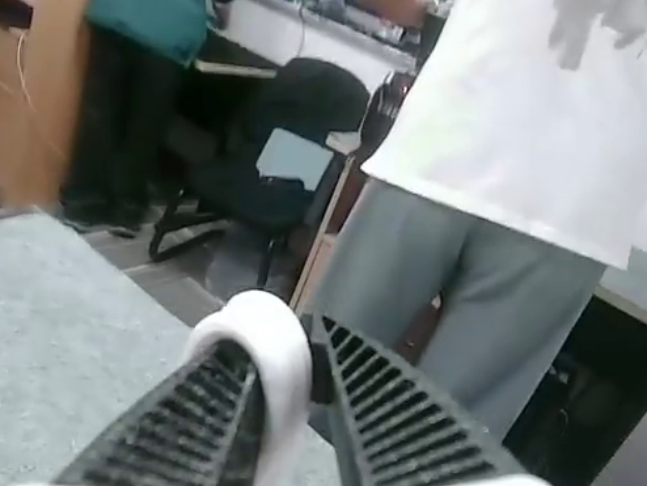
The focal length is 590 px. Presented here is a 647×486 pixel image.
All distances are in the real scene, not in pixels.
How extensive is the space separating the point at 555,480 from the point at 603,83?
1.258m

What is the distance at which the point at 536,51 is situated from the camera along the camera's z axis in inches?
25.78

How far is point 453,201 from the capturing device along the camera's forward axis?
716 millimetres

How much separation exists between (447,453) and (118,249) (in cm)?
195.1

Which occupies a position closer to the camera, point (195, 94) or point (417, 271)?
point (417, 271)

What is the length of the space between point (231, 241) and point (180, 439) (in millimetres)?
2008

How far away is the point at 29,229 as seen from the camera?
2.413 ft

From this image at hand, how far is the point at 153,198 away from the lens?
84.85 inches

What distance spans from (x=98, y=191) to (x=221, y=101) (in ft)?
1.668

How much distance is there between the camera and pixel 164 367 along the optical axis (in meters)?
0.619

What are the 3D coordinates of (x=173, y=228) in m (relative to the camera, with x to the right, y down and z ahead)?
(-0.498, -0.048, 1.987)

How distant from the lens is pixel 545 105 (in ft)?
2.207

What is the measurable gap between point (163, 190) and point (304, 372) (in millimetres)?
2109

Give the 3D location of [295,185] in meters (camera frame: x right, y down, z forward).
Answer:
(-0.091, -0.187, 1.922)

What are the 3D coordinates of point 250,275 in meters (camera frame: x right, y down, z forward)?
(-0.239, 0.107, 1.963)

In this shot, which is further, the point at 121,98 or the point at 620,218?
the point at 121,98

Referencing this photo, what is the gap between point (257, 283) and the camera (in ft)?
6.045

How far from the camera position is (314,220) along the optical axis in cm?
178.7

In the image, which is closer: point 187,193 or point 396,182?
point 396,182

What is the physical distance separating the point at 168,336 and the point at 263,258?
1.154 m

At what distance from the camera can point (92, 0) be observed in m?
1.663
